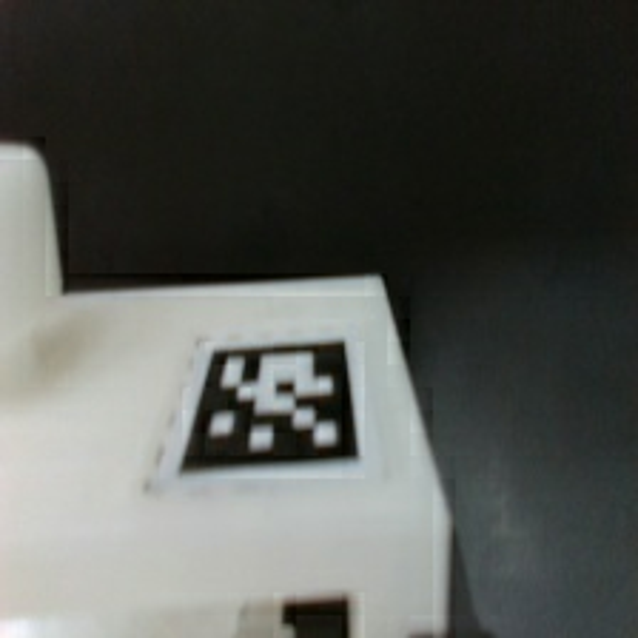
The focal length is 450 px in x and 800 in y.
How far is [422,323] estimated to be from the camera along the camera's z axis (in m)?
0.095

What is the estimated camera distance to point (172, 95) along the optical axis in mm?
87

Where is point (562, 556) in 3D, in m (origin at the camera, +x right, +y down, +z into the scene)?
(0.055, 0.032, 0.105)

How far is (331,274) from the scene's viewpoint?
9.3cm

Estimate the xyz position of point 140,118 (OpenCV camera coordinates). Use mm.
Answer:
(-35, -21, 87)

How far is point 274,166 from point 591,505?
8.3cm

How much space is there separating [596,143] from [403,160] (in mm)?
38

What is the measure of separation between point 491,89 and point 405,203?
0.066 ft

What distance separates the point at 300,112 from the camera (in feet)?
0.287

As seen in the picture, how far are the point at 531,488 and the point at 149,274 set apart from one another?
8.7 cm

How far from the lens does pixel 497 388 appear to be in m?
0.098

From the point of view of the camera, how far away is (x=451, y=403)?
9.8 cm

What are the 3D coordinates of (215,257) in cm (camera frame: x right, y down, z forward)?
(-2.2, -0.6, 9.2)

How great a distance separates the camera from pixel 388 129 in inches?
3.48

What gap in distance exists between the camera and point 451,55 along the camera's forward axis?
0.086 m

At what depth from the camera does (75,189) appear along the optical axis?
8.9cm

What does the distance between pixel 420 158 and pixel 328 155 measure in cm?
1.8
